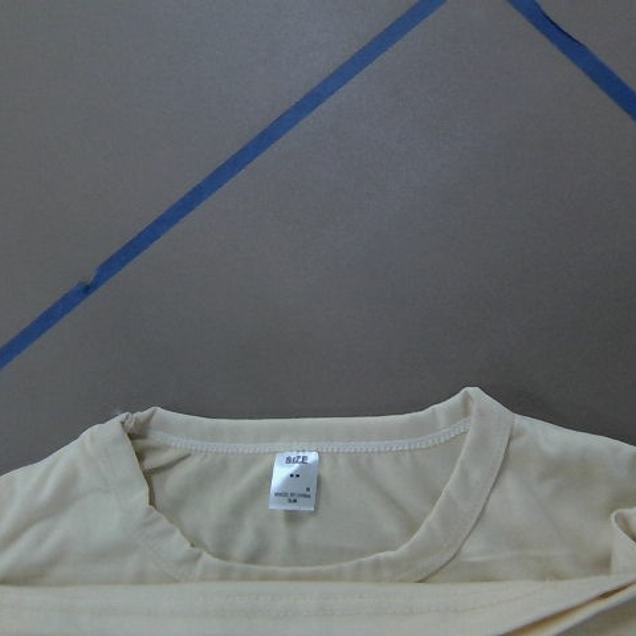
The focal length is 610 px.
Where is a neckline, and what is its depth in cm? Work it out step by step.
Location: (472, 411)
Edges: (118, 504), (495, 480)
Size in the image = √((495 - 118)² + (504 - 480)²) = 378 px
Actual size ≈ 17.2 cm
Distance from the camera = focal length · actual size / size in the image = 610 · 17.2 / 378 = 27.8 cm
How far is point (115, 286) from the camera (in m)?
0.32
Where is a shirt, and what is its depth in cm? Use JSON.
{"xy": [468, 517], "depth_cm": 25.7}
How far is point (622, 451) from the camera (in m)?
0.25
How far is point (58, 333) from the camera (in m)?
0.32
